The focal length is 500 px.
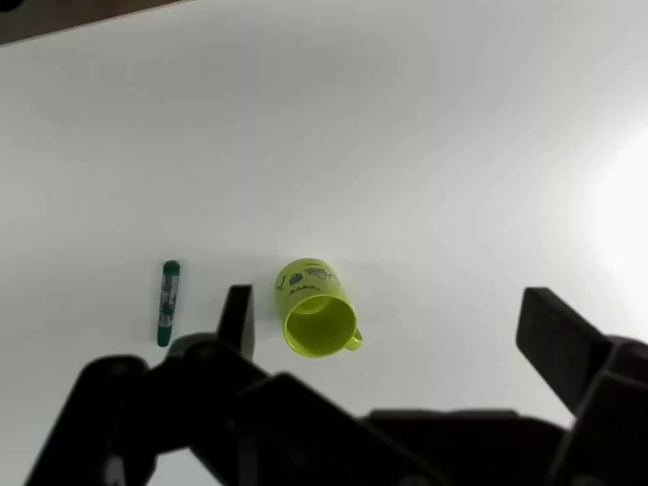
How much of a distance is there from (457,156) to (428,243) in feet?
0.39

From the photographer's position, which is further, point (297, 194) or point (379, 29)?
point (297, 194)

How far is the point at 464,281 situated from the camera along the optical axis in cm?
69.4

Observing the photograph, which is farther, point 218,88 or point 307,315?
point 307,315

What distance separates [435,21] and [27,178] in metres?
0.47

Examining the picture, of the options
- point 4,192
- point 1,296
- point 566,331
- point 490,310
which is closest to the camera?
point 566,331

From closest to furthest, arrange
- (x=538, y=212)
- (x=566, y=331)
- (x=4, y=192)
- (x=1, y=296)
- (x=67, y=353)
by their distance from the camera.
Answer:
(x=566, y=331) → (x=4, y=192) → (x=1, y=296) → (x=67, y=353) → (x=538, y=212)

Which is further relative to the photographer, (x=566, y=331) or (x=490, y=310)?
(x=490, y=310)

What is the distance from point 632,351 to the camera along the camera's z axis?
4.70 inches

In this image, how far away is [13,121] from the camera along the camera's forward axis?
49.7cm

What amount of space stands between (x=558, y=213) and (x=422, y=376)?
29.9 centimetres

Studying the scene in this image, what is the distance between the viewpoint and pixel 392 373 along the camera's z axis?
73.5 centimetres

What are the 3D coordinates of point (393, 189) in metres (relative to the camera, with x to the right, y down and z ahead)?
(0.085, -0.066, 0.617)

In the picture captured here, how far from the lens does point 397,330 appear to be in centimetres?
70.5

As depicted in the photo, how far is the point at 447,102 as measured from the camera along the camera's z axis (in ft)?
1.92

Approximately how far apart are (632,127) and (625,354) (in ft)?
2.11

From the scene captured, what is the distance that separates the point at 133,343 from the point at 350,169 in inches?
14.00

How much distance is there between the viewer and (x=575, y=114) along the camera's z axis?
0.63 metres

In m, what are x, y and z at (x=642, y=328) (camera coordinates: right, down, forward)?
(0.491, 0.133, 0.796)

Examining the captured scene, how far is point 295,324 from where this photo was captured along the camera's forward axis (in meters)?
0.62

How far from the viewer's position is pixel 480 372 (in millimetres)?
768

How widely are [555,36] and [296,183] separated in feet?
1.11

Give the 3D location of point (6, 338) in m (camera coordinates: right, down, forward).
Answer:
(-0.391, 0.118, 0.589)
